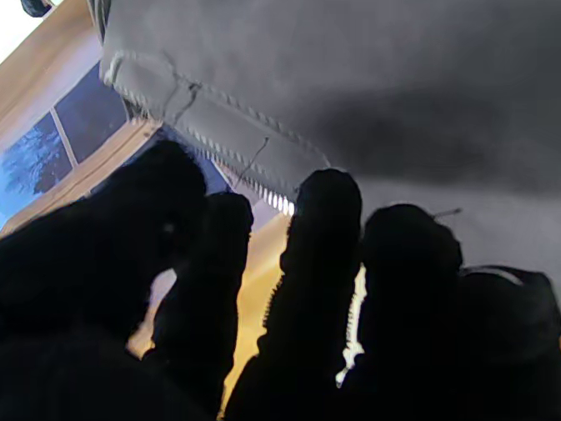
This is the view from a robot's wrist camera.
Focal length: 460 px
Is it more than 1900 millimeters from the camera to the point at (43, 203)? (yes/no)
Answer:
No
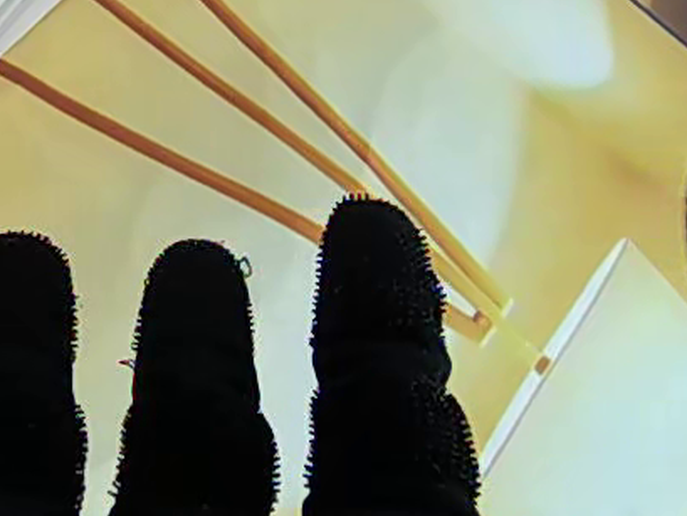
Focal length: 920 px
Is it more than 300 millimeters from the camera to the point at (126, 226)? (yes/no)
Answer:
Yes
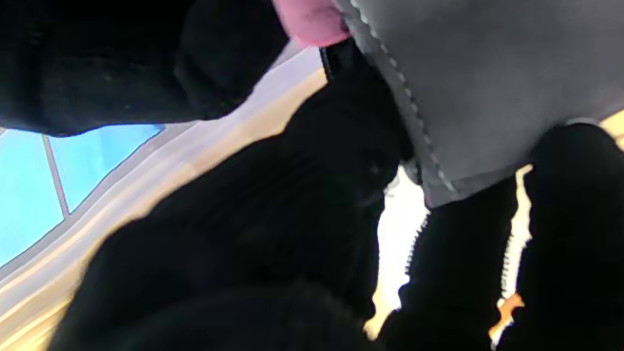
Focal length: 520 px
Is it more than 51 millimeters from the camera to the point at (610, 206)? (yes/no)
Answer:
Yes
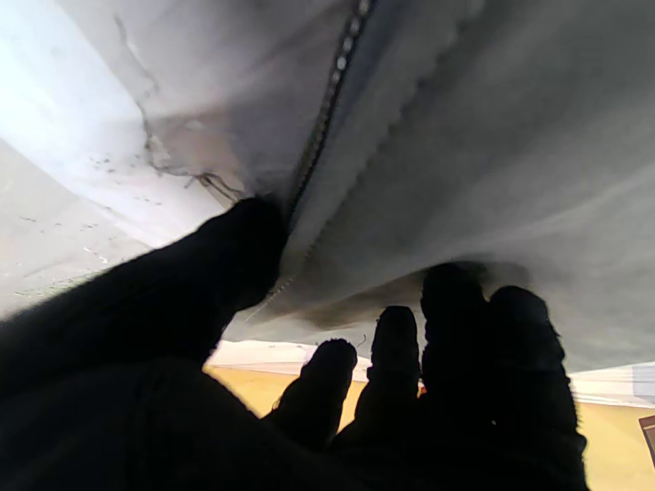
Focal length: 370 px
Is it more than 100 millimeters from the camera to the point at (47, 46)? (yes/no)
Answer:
No
